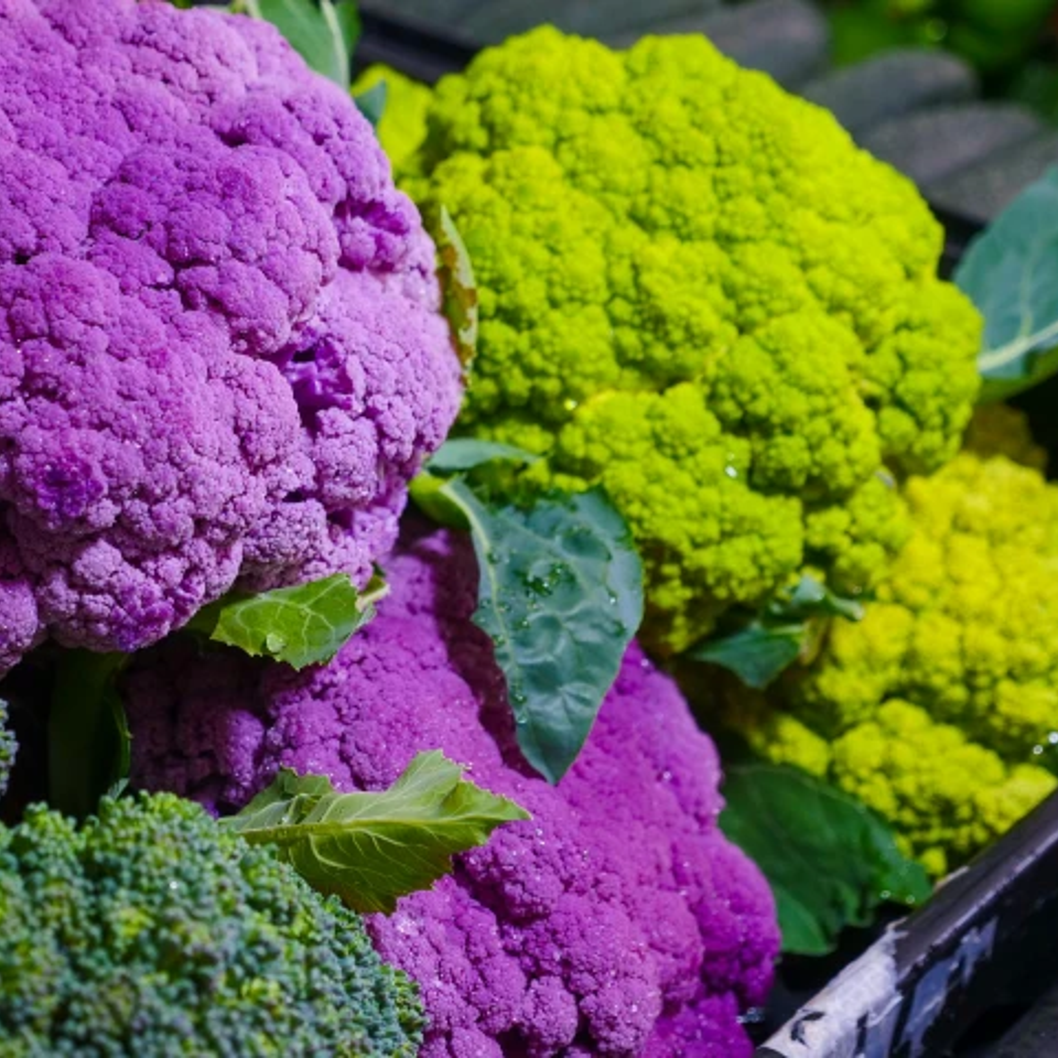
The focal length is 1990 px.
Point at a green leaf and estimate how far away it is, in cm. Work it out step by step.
Pixel: (554, 609)
Edges: (541, 497), (560, 779)
Size in pixels = sqrt((560 - 541)^2 + (779 - 497)^2) = 283 px
Real size ≈ 6.8 cm
Distance = focal length * real size / size in pixels = 1990 * 6.8 / 283 = 47.8 cm
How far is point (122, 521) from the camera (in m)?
0.409
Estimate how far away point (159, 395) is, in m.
0.408
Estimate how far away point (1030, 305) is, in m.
0.598
